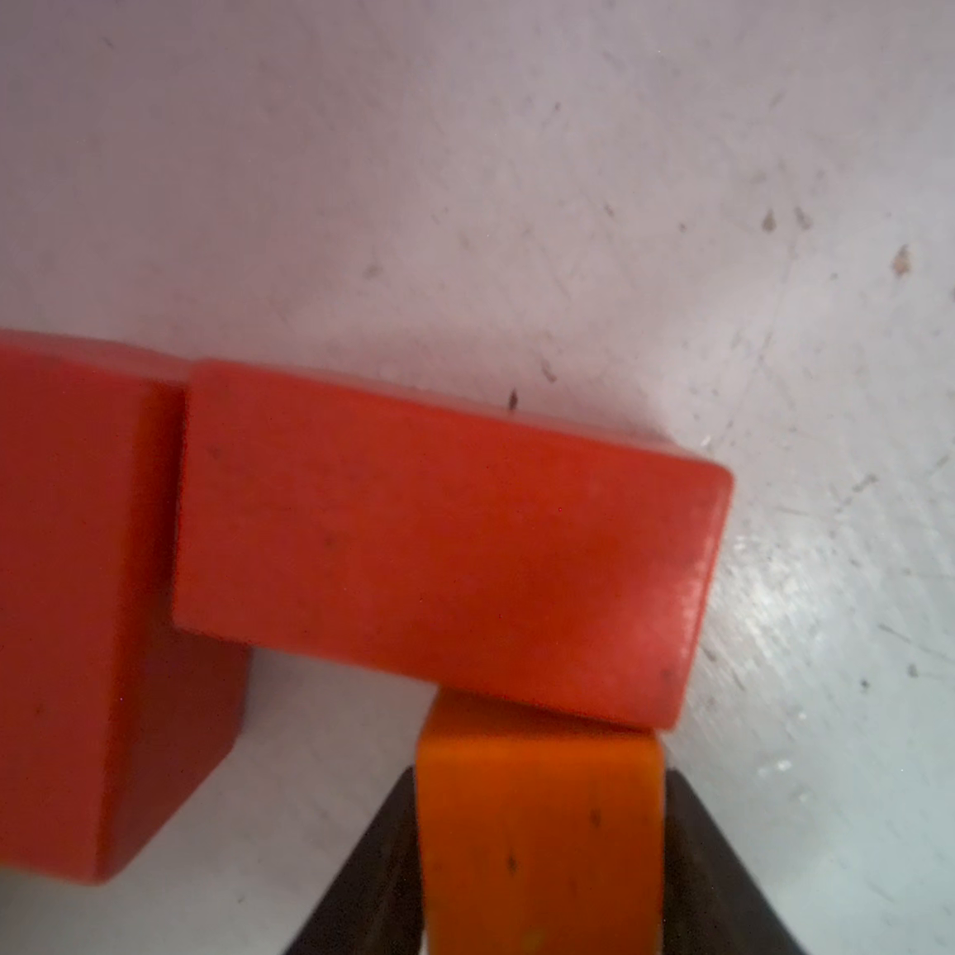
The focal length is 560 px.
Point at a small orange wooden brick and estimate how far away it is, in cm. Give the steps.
Pixel: (541, 857)
Opposite edges: (419, 840), (663, 840)
Apparent size = 663 - 419 = 244 px
Real size ~ 2.9 cm
Distance = focal length * real size / apparent size = 560 * 2.9 / 244 = 6.7 cm
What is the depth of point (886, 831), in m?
0.094
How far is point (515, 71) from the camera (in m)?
0.077
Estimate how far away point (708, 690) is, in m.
0.091
